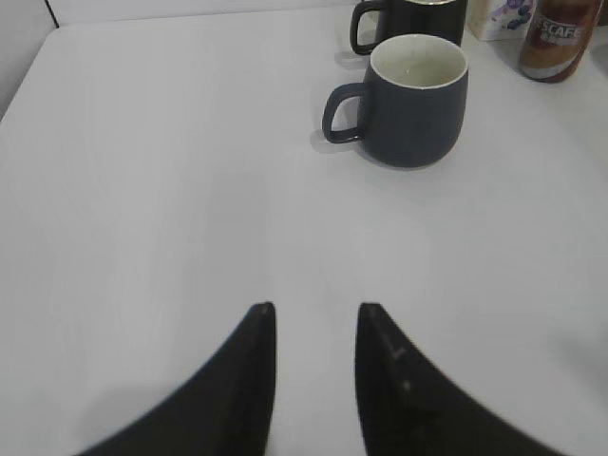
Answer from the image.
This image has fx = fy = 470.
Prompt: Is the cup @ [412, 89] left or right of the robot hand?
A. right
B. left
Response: A

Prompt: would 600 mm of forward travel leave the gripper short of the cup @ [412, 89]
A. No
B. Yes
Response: A

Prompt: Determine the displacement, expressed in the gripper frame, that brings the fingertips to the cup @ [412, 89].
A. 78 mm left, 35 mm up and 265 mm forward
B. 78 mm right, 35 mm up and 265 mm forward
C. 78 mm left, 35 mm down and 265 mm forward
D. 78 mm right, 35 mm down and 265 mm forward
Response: B

